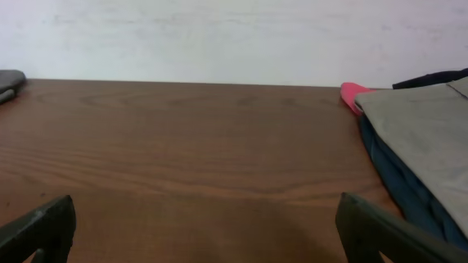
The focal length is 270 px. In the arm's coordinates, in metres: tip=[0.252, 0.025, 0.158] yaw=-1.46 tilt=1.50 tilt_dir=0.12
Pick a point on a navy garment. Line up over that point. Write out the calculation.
Navy garment: pixel (427, 215)
Going straight down, the gripper lands: below the picture
Offset right in the picture ≈ 0.232 m
Offset up in the picture ≈ 0.135 m
Picture right, in the arm's axes = (cos(yaw), sin(yaw)) = (cos(-1.46), sin(-1.46)) = (0.111, -0.994)
Picture up, in the arm's axes = (-sin(yaw), cos(yaw)) = (0.994, 0.111)
Move = offset right × picture right + offset up × picture up = 0.232 × (0.111, -0.994) + 0.135 × (0.994, 0.111) = (0.160, -0.216) m
New position = tip + move = (0.252, 0.025) + (0.160, -0.216) = (0.412, -0.191) m
Length of the move = √(0.160² + (-0.216)²) = 0.269 m
Lined up before the move (within 0.02 m)? 0.269 ≥ 0.02, so no
